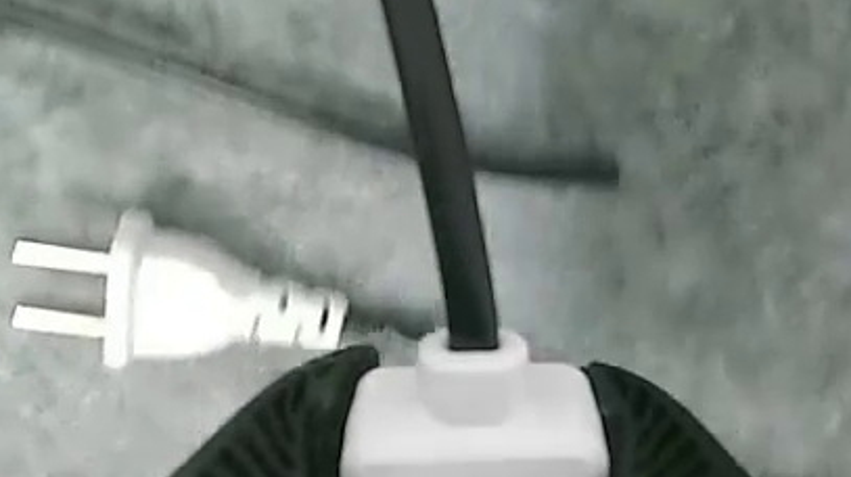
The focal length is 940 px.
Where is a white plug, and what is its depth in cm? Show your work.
Location: (182, 300)
Edges: (172, 231), (182, 356)
Span in pixels = √((182 - 172)² + (356 - 231)²) = 125 px
Physical span ≈ 2.2 cm
Depth = focal length × physical span / span in pixels = 940 × 2.2 / 125 = 16.5 cm
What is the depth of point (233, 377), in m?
0.170
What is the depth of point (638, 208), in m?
0.158
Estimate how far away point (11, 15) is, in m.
0.147
